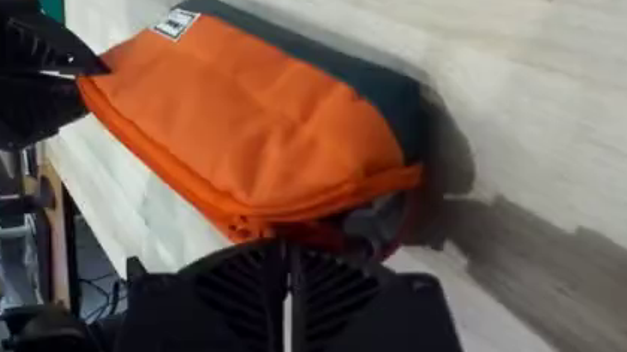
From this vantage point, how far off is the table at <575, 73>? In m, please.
Somewhere near 0.184 meters.
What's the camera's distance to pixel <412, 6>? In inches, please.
The camera is 9.2 inches from pixel <412, 6>.
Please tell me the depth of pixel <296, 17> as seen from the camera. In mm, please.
The depth is 301 millimeters.
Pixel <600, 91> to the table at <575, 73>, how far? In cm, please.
Close to 1.0 centimeters.
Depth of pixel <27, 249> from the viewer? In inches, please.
The depth is 82.6 inches.
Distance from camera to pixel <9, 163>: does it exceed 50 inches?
Yes
